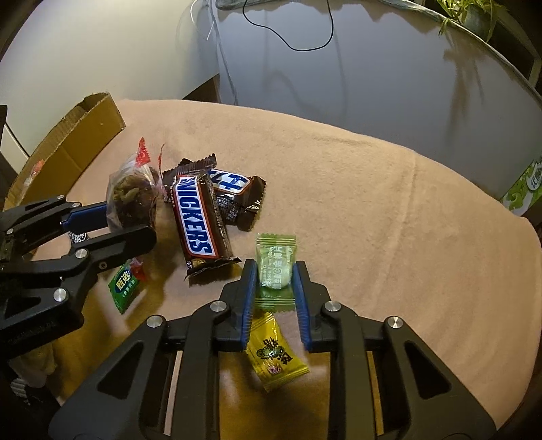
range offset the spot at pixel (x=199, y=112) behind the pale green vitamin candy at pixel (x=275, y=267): 10.6 centimetres
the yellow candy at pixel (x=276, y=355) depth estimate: 9.3 centimetres
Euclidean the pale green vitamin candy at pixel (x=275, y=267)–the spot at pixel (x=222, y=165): 10.4 centimetres
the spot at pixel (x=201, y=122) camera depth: 21.4 centimetres
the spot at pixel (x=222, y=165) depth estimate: 17.7 centimetres
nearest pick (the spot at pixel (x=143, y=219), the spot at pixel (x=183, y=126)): The spot at pixel (x=143, y=219)
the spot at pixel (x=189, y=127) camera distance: 21.1 centimetres
